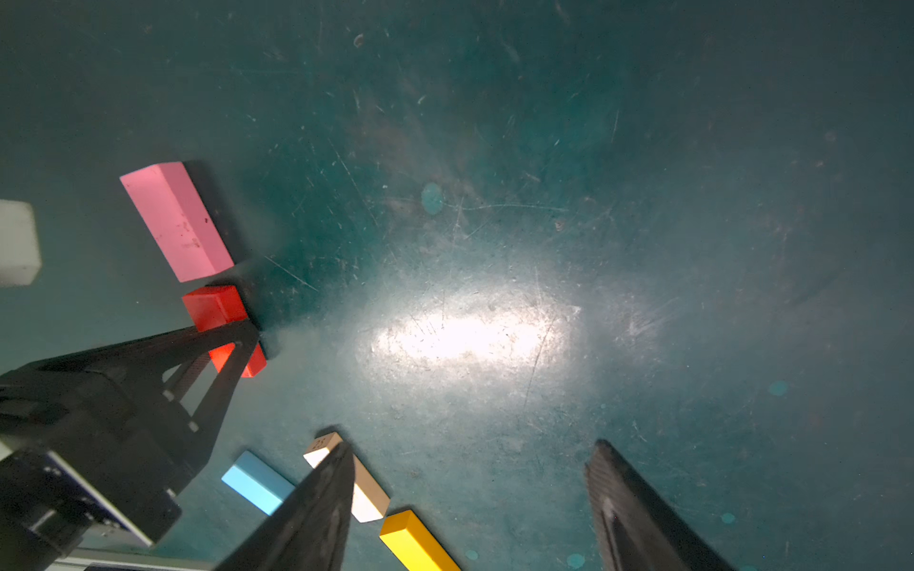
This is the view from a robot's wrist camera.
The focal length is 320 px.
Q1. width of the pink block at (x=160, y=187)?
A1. About 32 mm, judging by the image.

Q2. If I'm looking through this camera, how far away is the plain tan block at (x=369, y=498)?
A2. Close to 253 mm.

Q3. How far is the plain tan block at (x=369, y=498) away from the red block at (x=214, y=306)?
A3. roughly 175 mm

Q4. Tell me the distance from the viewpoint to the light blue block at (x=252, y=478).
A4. Maybe 267 mm.

